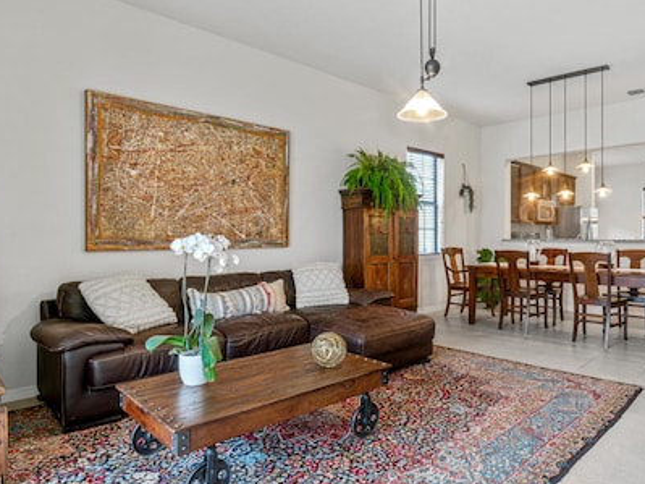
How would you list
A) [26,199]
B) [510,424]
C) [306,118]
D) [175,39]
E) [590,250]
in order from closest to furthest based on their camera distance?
[510,424] → [26,199] → [175,39] → [306,118] → [590,250]

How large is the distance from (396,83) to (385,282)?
242 cm

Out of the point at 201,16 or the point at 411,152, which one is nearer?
the point at 201,16

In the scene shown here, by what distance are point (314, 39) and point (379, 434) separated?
3.53 metres

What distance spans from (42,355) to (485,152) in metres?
6.48

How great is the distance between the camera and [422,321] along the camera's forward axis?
3.82 metres

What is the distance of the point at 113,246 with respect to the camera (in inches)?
153

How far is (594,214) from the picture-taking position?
5430 mm

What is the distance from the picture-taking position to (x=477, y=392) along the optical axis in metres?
3.10

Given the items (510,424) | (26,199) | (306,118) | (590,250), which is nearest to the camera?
(510,424)

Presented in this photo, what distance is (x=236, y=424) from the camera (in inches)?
78.6

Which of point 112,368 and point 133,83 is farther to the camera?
point 133,83

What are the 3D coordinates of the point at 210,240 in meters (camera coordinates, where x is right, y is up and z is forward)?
(-0.55, 0.01, 2.42)

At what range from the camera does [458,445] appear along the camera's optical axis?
2.36m

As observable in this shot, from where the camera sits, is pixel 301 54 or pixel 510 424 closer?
pixel 510 424

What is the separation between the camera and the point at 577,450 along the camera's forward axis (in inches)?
86.7

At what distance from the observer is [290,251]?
195 inches

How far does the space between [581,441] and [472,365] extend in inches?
57.2

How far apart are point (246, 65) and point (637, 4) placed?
3.49 m

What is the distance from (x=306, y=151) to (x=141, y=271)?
2085mm

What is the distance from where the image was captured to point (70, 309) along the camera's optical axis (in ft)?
11.2

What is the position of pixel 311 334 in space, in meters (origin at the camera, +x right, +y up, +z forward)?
(-0.07, -0.76, 3.78)

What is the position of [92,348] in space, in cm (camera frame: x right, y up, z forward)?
(-130, -62, 288)
